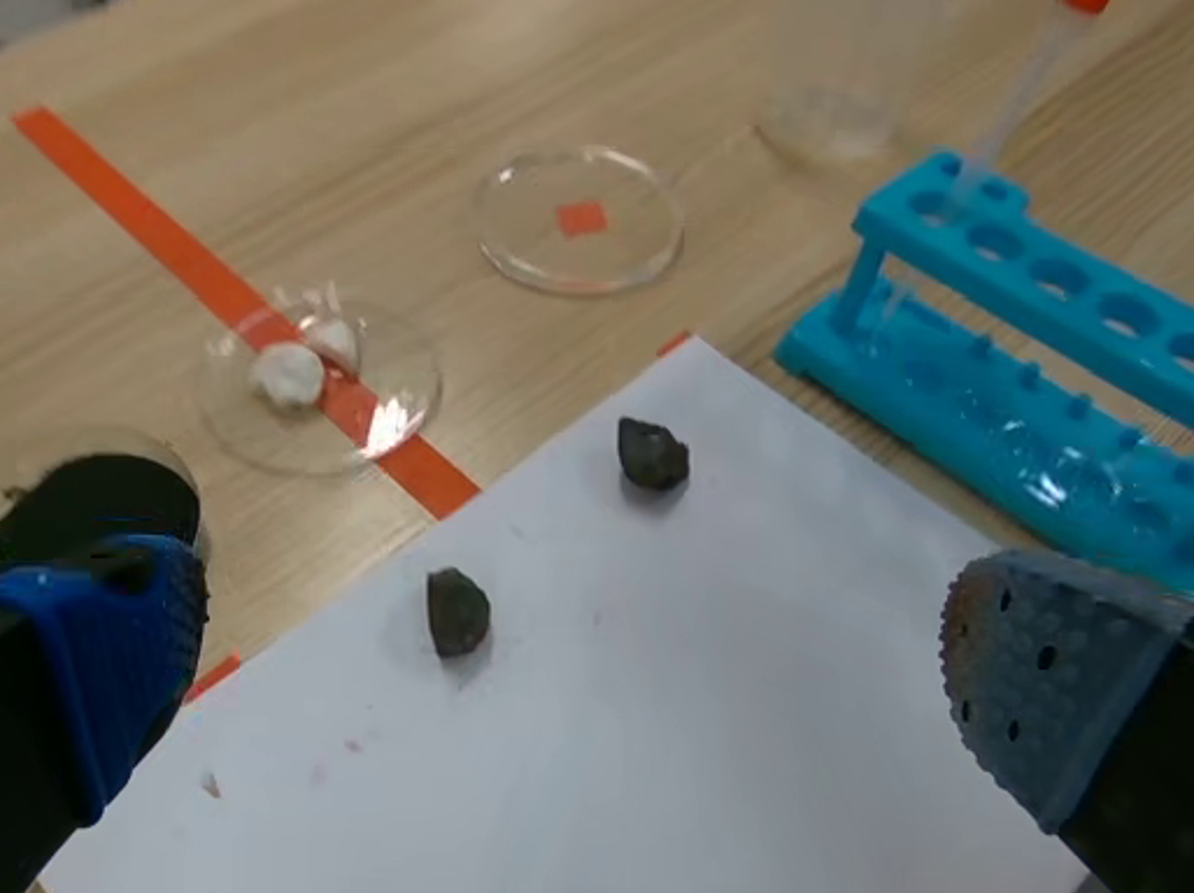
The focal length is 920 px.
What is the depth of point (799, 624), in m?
0.29
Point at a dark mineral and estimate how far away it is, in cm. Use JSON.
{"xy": [455, 603], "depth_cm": 27.6}
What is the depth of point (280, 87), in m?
0.45
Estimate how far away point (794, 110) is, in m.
0.41
